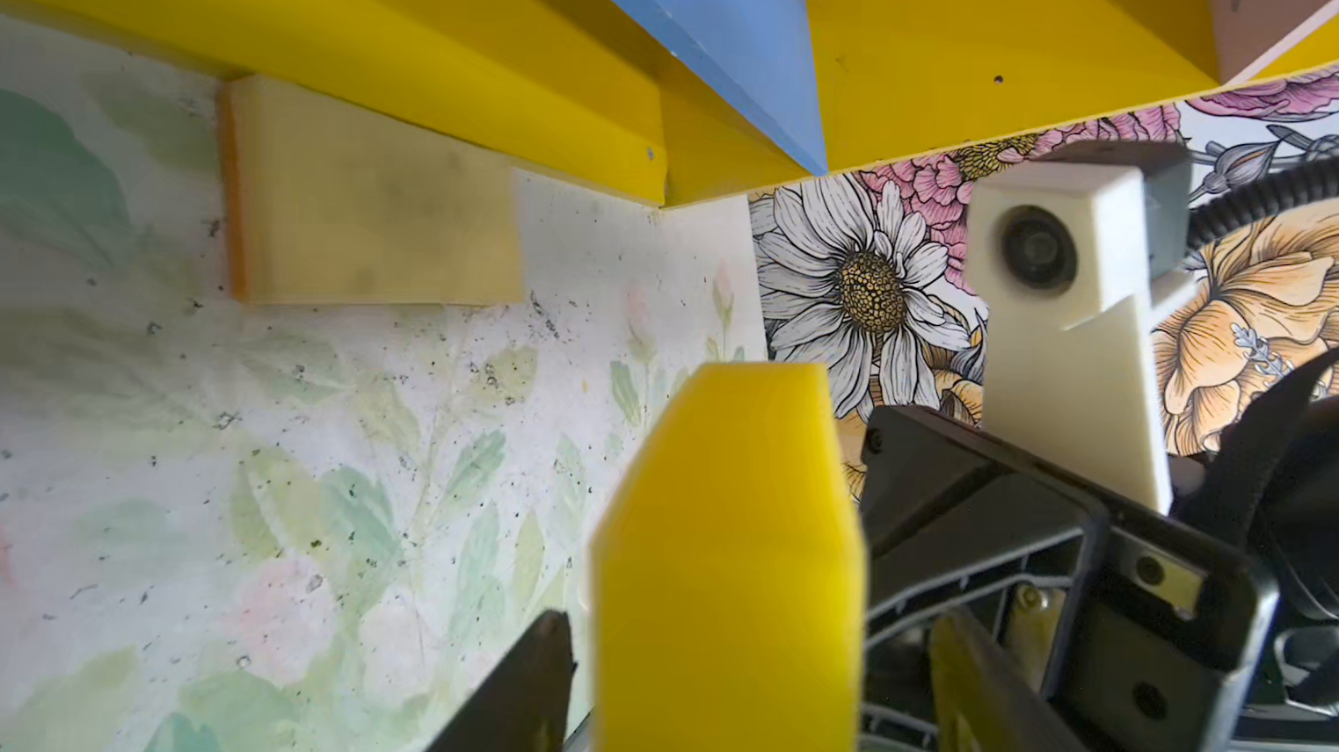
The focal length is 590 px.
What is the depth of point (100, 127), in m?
0.168
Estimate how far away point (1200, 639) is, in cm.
12.9
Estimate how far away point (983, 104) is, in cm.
41.5
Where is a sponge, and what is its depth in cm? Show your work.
Position in the image: (369, 210)
Edges: (226, 190), (512, 191)
Span in pixels = sqrt((512 - 226)**2 + (191 - 190)**2) = 286 px
Physical span ~ 11.2 cm
Distance from the camera = focal length * physical span / span in pixels = 590 * 11.2 / 286 = 23.1 cm
